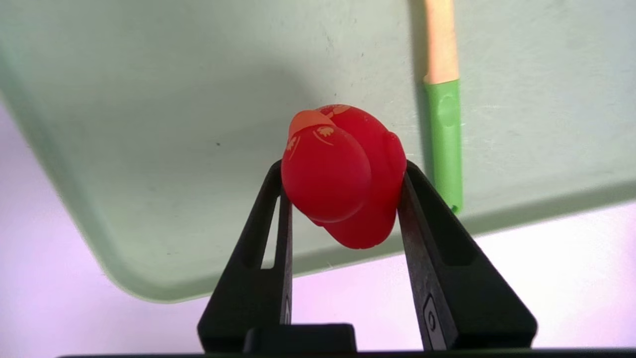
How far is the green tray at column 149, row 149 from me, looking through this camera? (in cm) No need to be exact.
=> That's 18 cm.
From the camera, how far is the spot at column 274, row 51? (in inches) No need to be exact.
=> Around 6 in.
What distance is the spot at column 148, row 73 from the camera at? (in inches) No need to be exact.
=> Somewhere near 6 in.
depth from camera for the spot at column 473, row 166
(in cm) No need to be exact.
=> The depth is 18 cm.
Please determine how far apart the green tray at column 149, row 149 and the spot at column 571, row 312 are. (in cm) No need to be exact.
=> My estimate is 30 cm.
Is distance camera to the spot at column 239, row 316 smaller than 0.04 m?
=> nope
